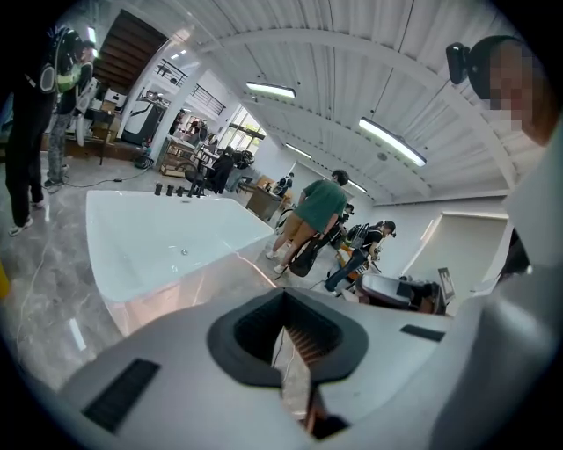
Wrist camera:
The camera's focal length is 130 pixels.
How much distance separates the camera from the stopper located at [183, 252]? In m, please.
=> 1.03 m
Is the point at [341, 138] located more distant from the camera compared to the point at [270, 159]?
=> no
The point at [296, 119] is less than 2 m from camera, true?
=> no
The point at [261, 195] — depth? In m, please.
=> 2.78 m
